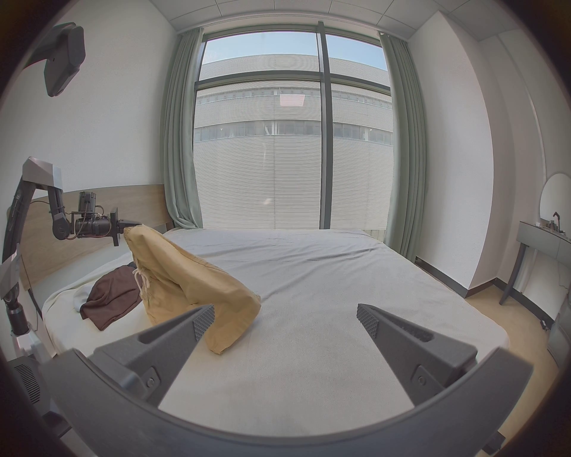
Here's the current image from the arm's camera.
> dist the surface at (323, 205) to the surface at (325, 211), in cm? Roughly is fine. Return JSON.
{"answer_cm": 8}
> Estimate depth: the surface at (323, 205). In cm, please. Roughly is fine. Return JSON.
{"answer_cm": 150}
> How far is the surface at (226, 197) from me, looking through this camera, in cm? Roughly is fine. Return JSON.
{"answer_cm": 152}
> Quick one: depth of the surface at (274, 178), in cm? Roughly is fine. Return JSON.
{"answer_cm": 151}
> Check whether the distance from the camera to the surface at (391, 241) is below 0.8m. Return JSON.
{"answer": false}
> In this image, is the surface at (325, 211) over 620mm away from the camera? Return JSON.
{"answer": true}
